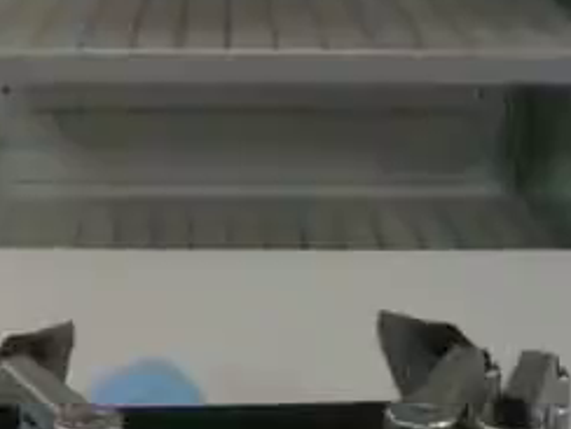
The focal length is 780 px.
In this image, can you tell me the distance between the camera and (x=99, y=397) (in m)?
0.29

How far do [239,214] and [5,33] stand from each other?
511 millimetres

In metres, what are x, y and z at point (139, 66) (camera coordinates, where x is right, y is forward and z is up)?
(-0.168, 0.869, 0.169)

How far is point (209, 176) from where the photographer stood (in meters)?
1.31

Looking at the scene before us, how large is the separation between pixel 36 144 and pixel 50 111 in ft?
0.21

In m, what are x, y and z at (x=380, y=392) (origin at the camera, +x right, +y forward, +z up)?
(0.035, 0.304, -0.067)

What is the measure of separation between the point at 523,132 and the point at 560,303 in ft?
3.24

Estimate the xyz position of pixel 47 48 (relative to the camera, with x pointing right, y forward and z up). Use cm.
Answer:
(-27.8, 87.5, 19.4)

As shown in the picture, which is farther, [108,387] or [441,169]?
[441,169]

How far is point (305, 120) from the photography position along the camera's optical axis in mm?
1272

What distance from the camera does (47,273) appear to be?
1.189ft

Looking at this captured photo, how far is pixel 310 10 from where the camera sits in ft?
3.37

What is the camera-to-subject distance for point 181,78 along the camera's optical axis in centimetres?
87.7

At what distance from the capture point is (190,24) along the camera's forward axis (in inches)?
37.92

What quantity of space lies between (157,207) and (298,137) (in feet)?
0.86

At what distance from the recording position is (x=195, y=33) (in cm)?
93.5

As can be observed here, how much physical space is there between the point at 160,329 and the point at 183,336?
0.01 metres

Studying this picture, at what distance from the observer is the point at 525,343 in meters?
0.33

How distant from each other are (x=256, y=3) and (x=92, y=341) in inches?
31.95
